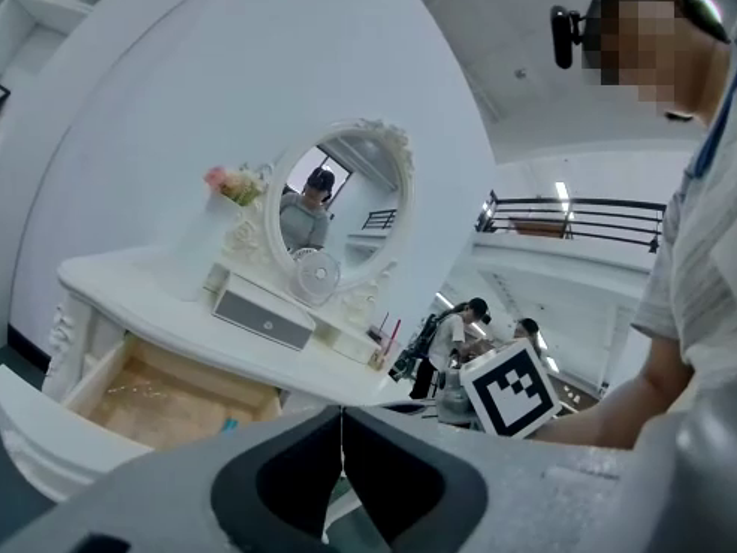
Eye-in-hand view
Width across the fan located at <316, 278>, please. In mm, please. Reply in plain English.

Side to side, the width of the fan located at <316, 278> is about 151 mm.

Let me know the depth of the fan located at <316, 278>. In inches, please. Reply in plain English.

The fan located at <316, 278> has a depth from the camera of 28.5 in.

